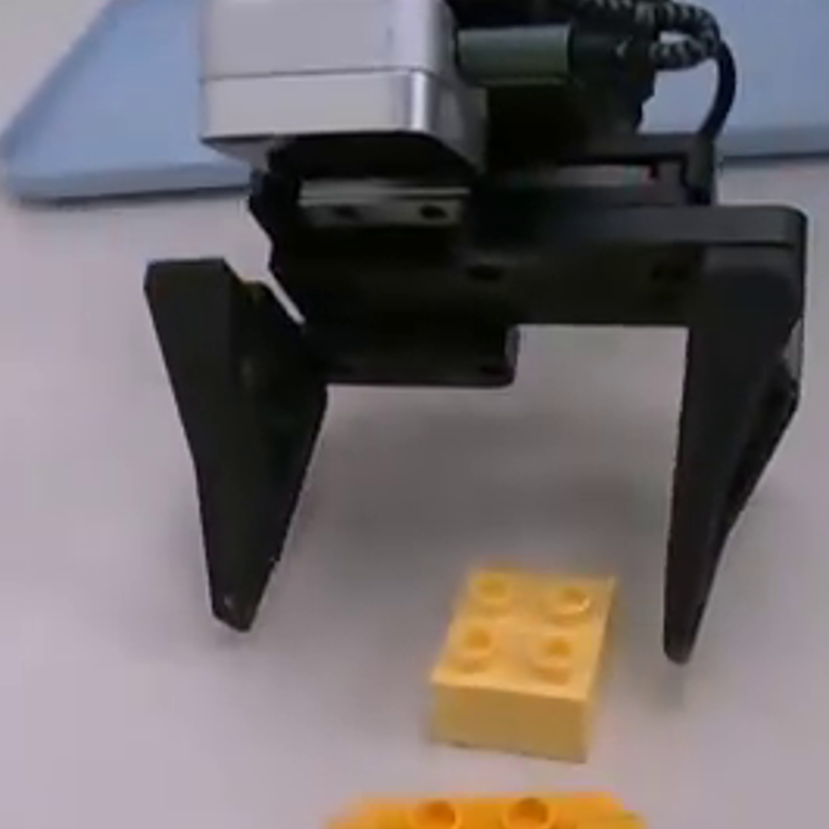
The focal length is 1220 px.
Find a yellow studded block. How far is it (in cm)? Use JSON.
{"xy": [518, 668], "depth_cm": 24.4}
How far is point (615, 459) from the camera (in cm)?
32.8
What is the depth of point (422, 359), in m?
0.29
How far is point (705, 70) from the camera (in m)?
0.52
